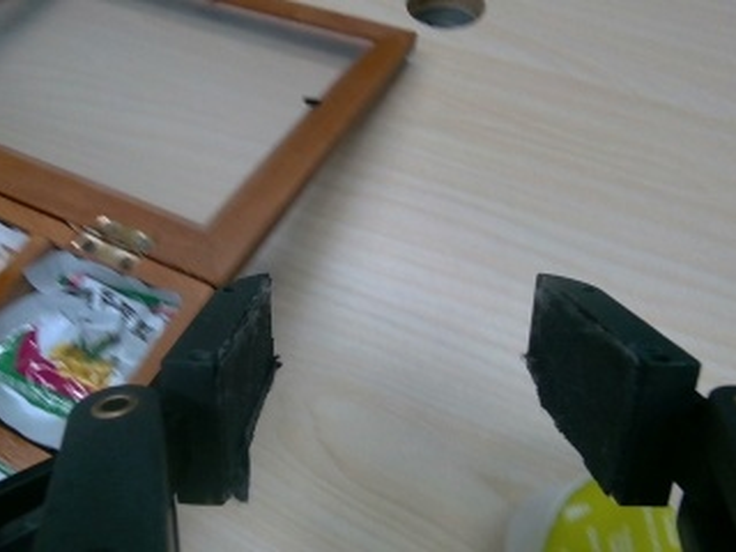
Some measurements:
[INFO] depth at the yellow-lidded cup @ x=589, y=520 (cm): 11.4
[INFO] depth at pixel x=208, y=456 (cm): 7.2
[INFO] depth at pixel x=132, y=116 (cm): 26.9
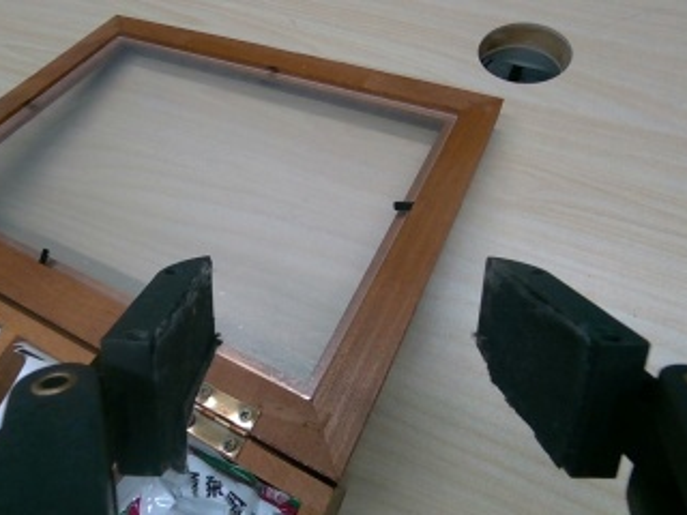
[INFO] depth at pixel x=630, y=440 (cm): 7.3
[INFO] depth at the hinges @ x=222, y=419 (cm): 14.3
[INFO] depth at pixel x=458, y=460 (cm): 18.1
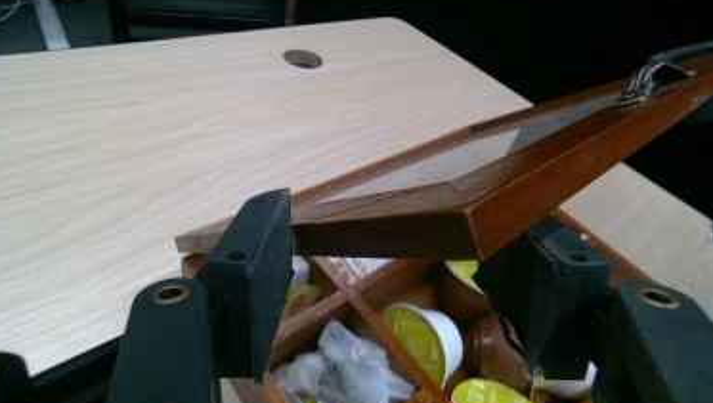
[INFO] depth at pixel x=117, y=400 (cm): 4.9
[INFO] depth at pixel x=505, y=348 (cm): 23.4
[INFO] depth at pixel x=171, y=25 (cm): 104.5
